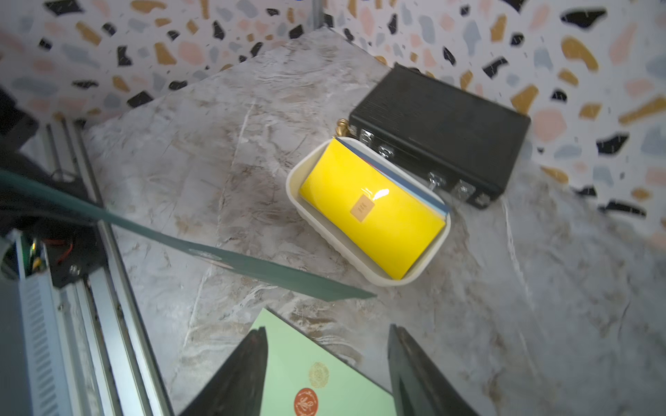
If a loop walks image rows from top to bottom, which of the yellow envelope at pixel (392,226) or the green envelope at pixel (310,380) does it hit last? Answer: the green envelope
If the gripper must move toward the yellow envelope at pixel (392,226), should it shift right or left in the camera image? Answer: right
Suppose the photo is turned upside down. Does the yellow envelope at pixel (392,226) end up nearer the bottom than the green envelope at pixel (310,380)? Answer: yes
